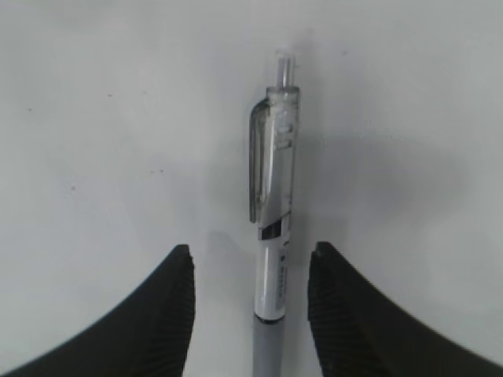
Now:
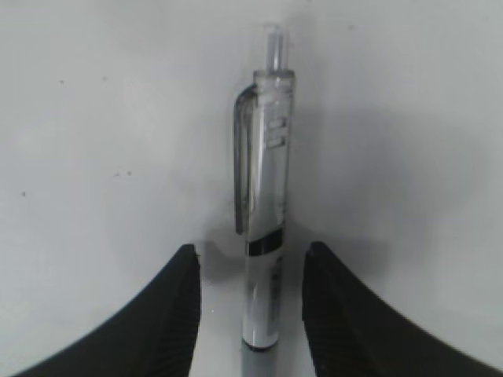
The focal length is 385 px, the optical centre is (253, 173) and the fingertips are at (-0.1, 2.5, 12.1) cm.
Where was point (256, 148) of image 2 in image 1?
[268, 149]
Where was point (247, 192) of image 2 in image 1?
[260, 187]
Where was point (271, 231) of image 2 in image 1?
[280, 218]
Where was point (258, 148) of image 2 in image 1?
[270, 149]
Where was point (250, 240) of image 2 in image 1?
[262, 227]
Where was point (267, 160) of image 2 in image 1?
[277, 159]
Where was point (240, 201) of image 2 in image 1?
[254, 194]
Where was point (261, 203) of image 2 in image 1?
[271, 195]
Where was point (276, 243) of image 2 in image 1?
[284, 228]
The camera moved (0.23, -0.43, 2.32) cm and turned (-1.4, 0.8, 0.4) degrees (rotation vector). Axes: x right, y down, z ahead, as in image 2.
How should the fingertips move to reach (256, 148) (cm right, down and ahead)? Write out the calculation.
Same point in image 1: (268, 149)
Lens distortion: small
Corrected for the turn = (268, 149) rotated by (1.4, -0.8, -0.4) degrees = (262, 139)
Disparity in y = 139 - 148 = -9 px, too small to triangulate
Depth ~ 10.2 cm
Right of the camera = (x - centre x) * depth / focal length = (256 - 253) * 10.2 / 385 = 0.1 cm
Down from the camera = (y - centre y) * depth / focal length = (148 - 173) * 10.2 / 385 = -0.7 cm
Offset = (right, down, depth) - fingertips = (0.1, -0.7, 10.2) - (-0.1, 2.5, 12.1) = (0.2, -3.2, -1.9) cm
Would the fingertips close on that exact spot? no
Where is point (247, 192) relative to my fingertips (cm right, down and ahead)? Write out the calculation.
Same point in image 1: (260, 187)
Lens distortion: small, but there's too little parallax to triangulate reliably
Depth ~ 10.7 cm
Right of the camera = (x - centre x) * depth / focal length = (247 - 253) * 10.7 / 385 = -0.2 cm
Down from the camera = (y - centre y) * depth / focal length = (192 - 173) * 10.7 / 385 = 0.5 cm
Offset = (right, down, depth) - fingertips = (-0.2, 0.5, 10.7) - (-0.1, 2.5, 12.1) = (-0.1, -2.0, -1.4) cm
Would the fingertips close on that exact spot? no
